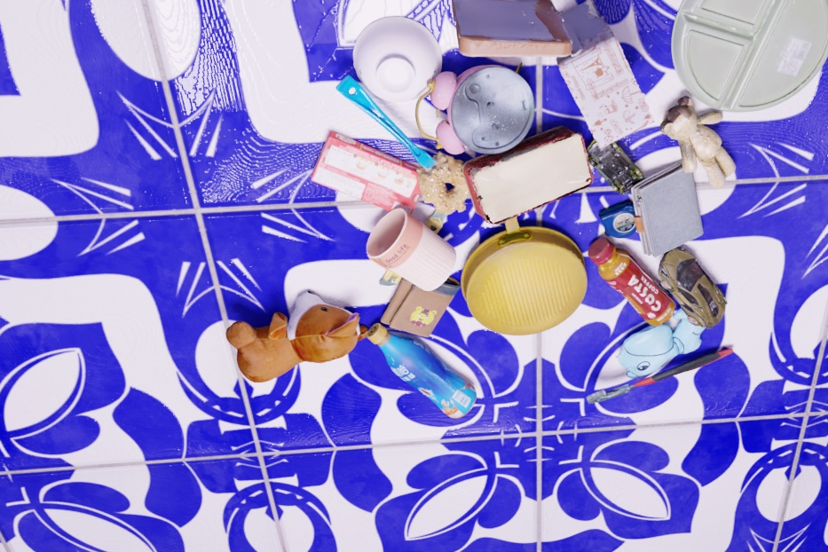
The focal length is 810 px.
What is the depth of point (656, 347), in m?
1.335
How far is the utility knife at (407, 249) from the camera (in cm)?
123.8
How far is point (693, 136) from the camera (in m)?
1.137
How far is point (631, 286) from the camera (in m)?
1.252
